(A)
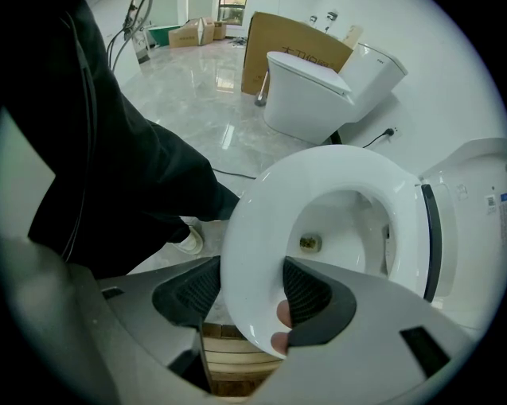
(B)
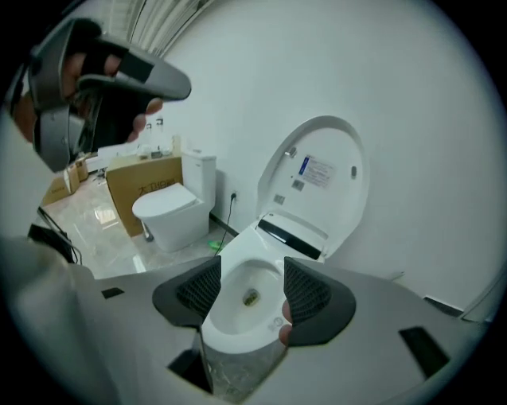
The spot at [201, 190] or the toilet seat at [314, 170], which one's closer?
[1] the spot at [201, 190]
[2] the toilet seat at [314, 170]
2
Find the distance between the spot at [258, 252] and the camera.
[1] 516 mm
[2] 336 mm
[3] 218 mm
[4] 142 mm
1
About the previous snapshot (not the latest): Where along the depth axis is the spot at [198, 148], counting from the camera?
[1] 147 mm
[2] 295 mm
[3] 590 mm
3
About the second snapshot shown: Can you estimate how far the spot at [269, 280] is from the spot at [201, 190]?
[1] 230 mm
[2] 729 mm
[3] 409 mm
2
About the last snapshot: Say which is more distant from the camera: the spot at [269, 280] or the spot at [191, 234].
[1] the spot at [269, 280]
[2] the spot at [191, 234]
2
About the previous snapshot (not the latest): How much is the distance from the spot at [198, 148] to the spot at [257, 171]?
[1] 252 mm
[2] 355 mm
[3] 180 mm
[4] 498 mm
2
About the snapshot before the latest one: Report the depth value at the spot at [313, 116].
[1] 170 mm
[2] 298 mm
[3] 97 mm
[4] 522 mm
4
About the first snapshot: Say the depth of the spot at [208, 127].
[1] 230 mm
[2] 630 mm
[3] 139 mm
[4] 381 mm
2
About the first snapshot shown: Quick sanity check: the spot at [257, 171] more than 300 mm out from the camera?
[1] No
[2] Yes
2
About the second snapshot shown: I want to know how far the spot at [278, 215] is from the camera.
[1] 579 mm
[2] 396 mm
1
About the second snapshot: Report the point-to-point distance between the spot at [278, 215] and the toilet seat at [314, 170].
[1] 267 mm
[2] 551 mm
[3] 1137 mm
1
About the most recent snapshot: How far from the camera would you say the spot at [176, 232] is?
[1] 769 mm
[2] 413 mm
1
